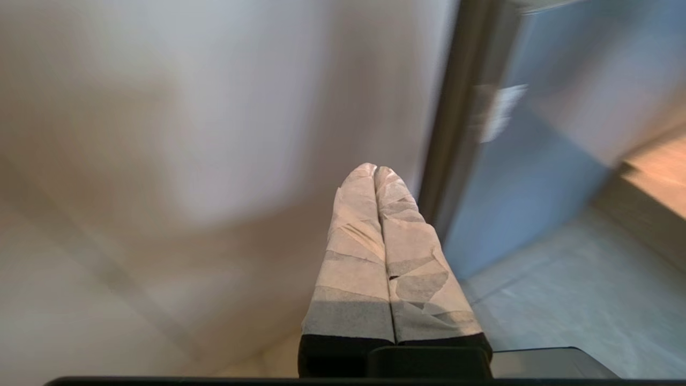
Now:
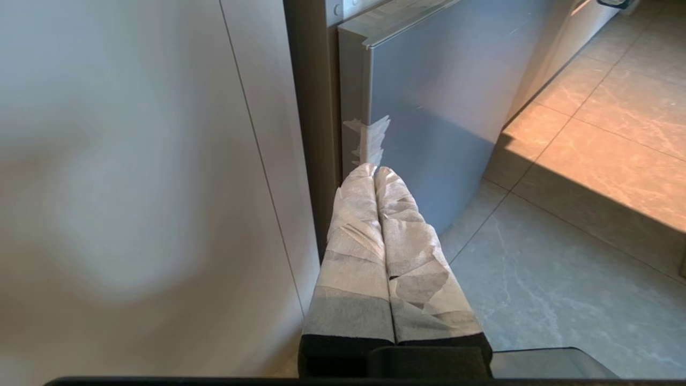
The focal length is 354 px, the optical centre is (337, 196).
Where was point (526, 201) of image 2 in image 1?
[633, 236]
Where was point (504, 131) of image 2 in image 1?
[624, 158]
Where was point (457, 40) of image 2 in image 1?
[607, 31]
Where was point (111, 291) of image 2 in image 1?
[271, 169]
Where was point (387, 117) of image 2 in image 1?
[519, 87]
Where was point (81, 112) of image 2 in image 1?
[307, 20]
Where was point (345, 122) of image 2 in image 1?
[480, 86]
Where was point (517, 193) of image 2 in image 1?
[625, 225]
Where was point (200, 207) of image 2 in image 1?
[346, 125]
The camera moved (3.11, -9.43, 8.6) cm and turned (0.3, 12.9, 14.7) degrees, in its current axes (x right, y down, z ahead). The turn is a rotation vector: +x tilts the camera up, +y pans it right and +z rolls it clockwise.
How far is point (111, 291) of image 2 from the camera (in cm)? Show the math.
Match in image 1: (271, 169)
Lens distortion: small
With the camera's turn undone = (271, 169) rotated by (-0.3, -12.9, -14.7) degrees = (179, 199)
Disparity in y = 199 − 291 = -92 px
Pixels from centre = 199 − 196 = 3 px
Depth = (focal length × move down − pixels from centre × move ahead) ÷ disparity = (354 × (-9.43) − 3 × 8.6) ÷ (-92) = (-3338.22 − 25.8) ÷ (-92) = -3364.02 ÷ (-92) = 36.6 cm
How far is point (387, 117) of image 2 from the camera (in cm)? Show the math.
Match in image 1: (519, 87)
Lens distortion: small
With the camera's turn undone = (519, 87) rotated by (-0.3, -12.9, -14.7) degrees = (398, 67)
Disparity in y = 67 − 117 = -50 px
Pixels from centre = 67 − 196 = -129 px
Depth = (focal length × move down − pixels from centre × move ahead) ÷ disparity = (354 × (-9.43) − (-129) × 8.6) ÷ (-50) = (-3338.22 − (-1109.4)) ÷ (-50) = -2228.82 ÷ (-50) = 44.6 cm
